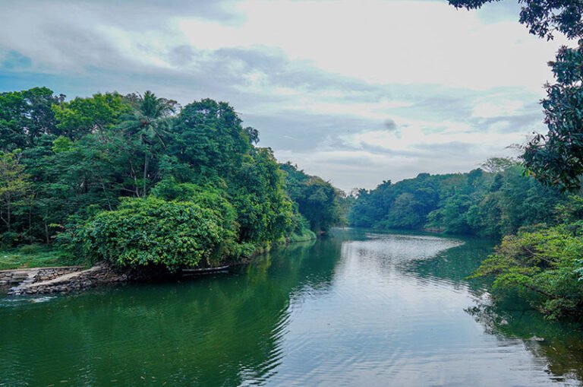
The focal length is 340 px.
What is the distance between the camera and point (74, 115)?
21703mm

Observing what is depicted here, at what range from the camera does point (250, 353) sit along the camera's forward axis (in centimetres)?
827

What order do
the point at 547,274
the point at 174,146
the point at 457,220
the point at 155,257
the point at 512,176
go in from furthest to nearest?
1. the point at 457,220
2. the point at 512,176
3. the point at 174,146
4. the point at 155,257
5. the point at 547,274

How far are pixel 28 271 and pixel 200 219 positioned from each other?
23.2 ft

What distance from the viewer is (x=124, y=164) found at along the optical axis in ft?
64.7

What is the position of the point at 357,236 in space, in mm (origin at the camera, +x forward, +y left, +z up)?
(49562, -9601, -6145)

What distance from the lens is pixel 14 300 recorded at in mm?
11906

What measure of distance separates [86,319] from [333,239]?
1336 inches

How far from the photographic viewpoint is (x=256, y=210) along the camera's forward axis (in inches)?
843

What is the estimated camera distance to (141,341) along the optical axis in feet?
29.0

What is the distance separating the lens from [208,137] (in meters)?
20.6

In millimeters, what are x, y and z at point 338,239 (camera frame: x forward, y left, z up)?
(42375, -5770, -5723)

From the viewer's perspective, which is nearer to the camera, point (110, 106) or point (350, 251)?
point (110, 106)

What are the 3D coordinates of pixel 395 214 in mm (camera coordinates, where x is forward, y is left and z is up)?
(68625, -20738, -4102)

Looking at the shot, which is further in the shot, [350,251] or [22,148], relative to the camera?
[350,251]

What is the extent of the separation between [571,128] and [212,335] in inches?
360

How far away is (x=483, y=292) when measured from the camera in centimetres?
1427

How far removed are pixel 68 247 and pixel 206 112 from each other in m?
11.4

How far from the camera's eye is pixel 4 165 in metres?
16.9

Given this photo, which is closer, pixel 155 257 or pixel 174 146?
pixel 155 257

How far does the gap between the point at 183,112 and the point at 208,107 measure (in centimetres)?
181

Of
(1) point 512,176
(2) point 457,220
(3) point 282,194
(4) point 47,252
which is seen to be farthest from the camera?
(2) point 457,220

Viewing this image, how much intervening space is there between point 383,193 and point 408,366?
71.7 metres
